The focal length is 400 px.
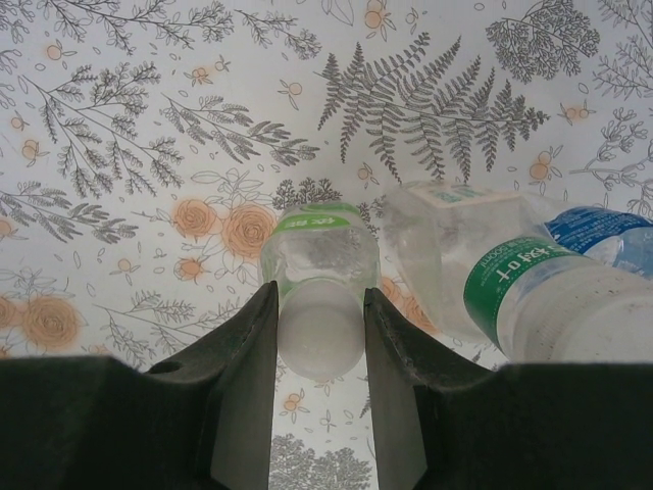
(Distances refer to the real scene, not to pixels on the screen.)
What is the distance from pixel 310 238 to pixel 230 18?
0.18 meters

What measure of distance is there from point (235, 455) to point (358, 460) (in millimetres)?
305

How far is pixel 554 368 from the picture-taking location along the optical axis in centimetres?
3.4

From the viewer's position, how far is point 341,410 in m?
0.33

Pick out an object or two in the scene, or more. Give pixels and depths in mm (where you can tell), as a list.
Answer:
- white cap (318, 331): 137 mm
- green band (510, 287)
- blue-labelled bottle (602, 230): 186 mm
- green label (318, 221): 182 mm

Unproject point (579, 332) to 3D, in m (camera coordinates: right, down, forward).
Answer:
(0.059, 0.021, 0.094)

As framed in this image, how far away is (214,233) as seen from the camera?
29.2cm

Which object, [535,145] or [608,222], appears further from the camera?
[535,145]

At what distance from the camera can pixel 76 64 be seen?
10.42 inches

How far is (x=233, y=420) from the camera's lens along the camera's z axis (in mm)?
72

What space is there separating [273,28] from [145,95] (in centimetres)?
9.8

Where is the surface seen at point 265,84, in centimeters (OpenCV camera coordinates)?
(-4.2, -10.7, 26.9)

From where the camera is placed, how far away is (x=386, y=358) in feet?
0.31

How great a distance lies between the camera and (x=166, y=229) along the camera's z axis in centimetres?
29.1

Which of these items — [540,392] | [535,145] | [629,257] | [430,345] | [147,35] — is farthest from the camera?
[535,145]

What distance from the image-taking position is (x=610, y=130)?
0.28 m

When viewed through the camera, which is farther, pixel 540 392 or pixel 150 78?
pixel 150 78
